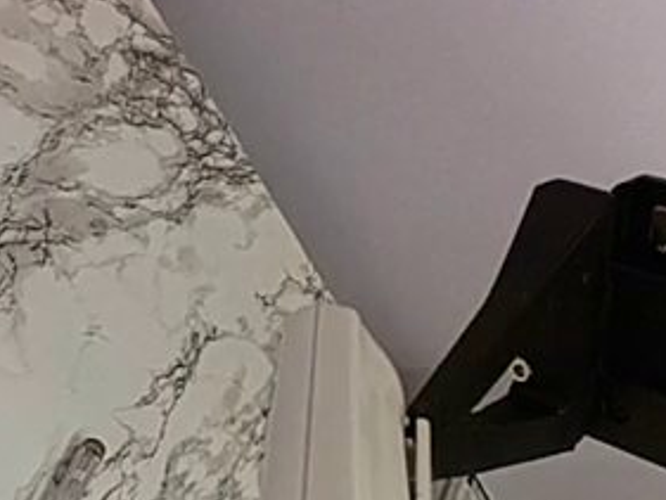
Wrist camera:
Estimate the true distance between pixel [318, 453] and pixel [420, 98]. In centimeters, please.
~56.8 centimeters.
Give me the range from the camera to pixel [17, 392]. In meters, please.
~0.379 meters.
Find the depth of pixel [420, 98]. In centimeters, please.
~64.5 centimeters.
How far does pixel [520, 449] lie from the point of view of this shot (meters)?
~0.169 meters.
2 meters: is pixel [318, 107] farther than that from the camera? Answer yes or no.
No.
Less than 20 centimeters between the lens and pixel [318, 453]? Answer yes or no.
Yes.
